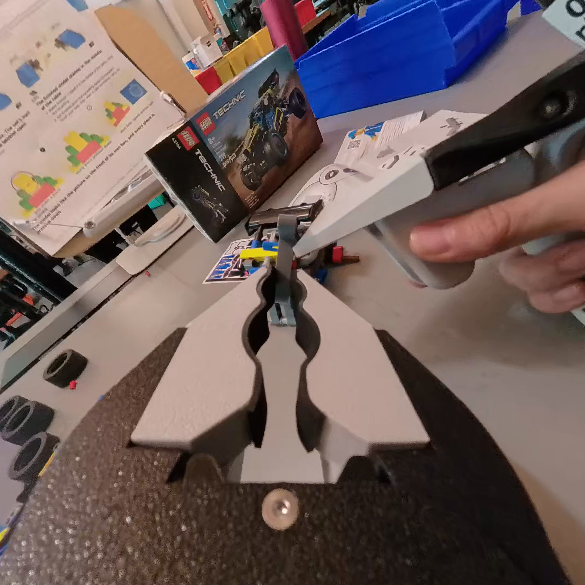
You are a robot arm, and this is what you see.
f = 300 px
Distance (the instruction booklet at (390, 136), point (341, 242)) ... 203 mm.
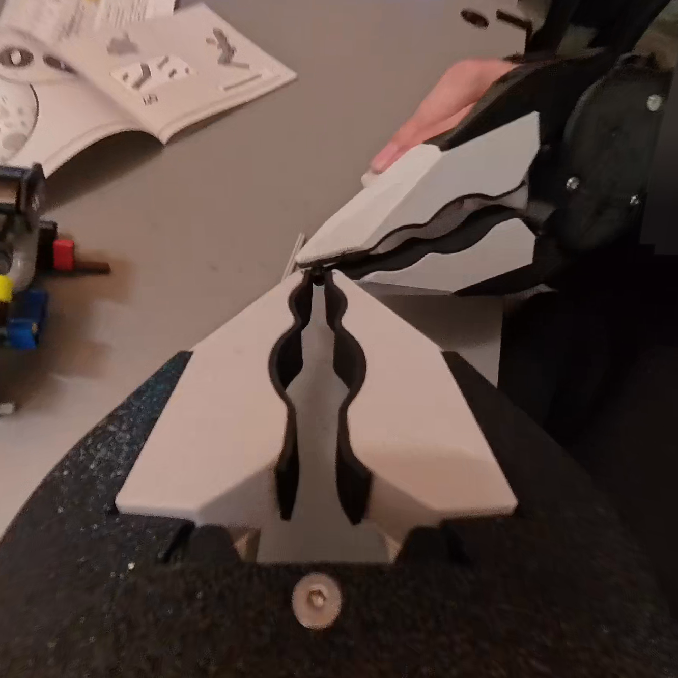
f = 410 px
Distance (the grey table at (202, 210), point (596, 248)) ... 208 mm.
